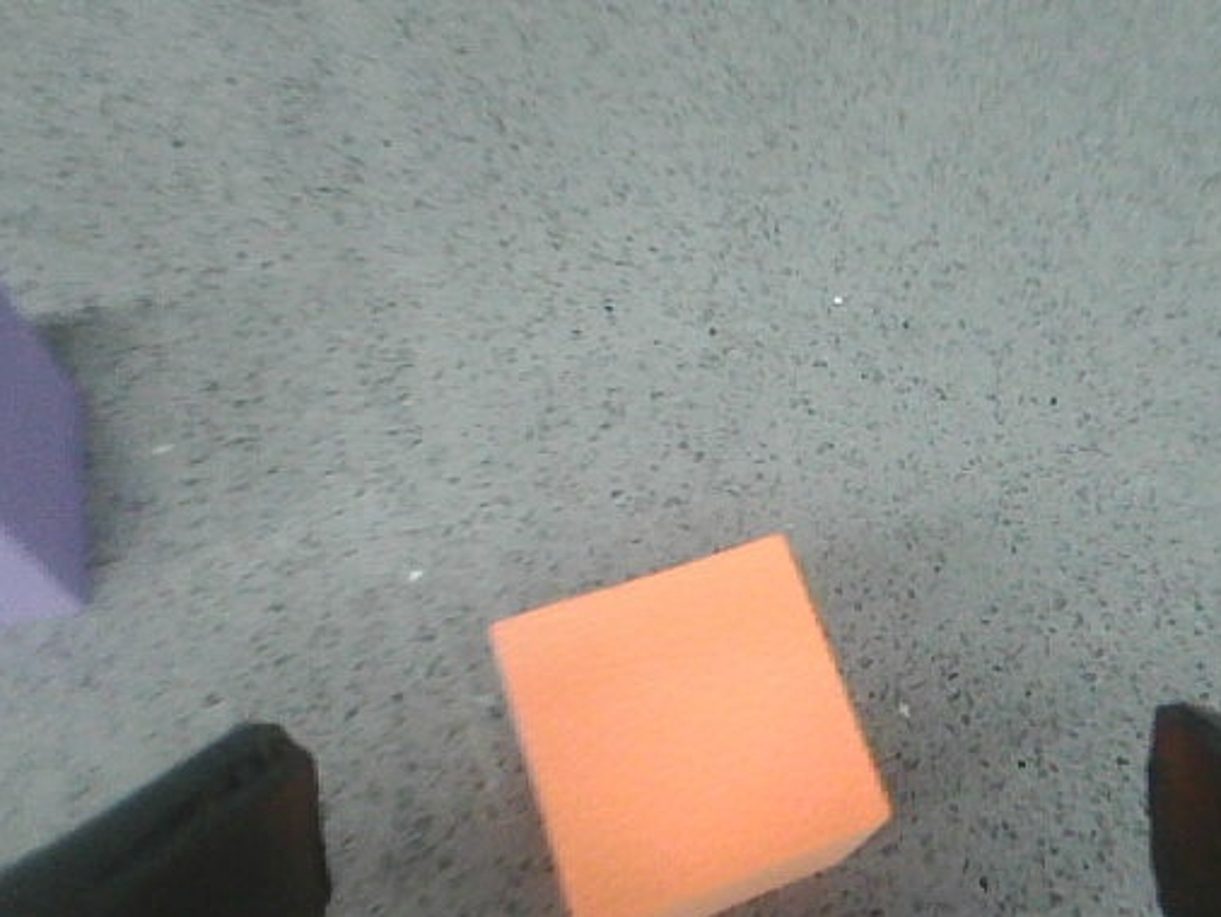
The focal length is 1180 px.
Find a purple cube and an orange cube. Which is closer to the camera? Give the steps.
Purple cube: at (20, 409), depth ≈ 25.0 cm
Orange cube: at (700, 771), depth ≈ 21.6 cm
Comparison: 21.6 < 25.0
Closer to the camera: orange cube
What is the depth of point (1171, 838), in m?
0.10
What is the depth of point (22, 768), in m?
0.26
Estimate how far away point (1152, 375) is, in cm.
33.2
